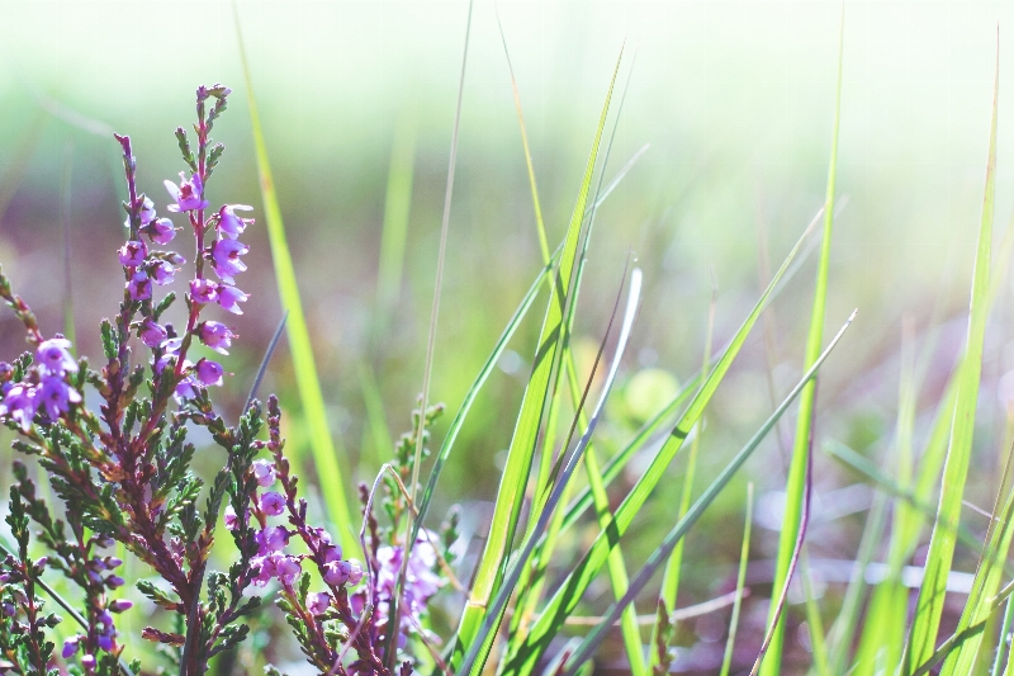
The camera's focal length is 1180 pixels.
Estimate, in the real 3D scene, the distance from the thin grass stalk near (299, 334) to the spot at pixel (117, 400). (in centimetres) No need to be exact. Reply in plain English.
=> The distance of the thin grass stalk near (299, 334) from the spot at pixel (117, 400) is about 4 centimetres.
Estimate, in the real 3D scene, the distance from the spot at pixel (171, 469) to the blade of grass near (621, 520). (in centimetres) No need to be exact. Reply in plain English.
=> The distance of the spot at pixel (171, 469) from the blade of grass near (621, 520) is about 5 centimetres.
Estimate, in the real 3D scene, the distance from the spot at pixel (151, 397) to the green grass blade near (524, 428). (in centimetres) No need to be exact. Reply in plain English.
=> The distance of the spot at pixel (151, 397) from the green grass blade near (524, 428) is about 4 centimetres.
